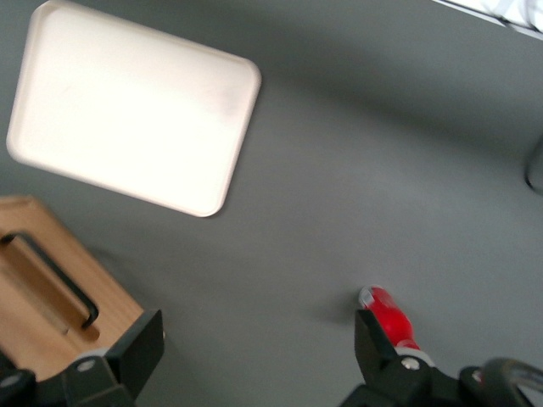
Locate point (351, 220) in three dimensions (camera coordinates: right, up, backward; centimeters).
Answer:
(12.9, -2.8, -55.6)

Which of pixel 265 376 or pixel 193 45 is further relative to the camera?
pixel 265 376

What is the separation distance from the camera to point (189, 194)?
21.92 inches

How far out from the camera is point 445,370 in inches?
22.83

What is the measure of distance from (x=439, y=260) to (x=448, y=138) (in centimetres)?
20.7

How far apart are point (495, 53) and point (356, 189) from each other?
0.310 meters

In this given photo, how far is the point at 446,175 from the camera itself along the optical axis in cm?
54.4

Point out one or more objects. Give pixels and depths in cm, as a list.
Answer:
- cabinet [37, 297]: 42.4 cm
- tray [127, 111]: 54.6 cm
- bottle [389, 316]: 45.8 cm

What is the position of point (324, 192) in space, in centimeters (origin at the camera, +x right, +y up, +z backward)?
(8.2, 2.0, -55.2)

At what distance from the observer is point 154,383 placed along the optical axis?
0.596m

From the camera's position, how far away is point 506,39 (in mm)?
519

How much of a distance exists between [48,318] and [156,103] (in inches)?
13.89

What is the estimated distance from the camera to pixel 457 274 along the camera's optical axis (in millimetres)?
561

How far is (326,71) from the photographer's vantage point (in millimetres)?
531

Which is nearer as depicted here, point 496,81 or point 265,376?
point 496,81

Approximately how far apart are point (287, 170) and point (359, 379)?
398 millimetres

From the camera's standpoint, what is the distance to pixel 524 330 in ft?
1.866
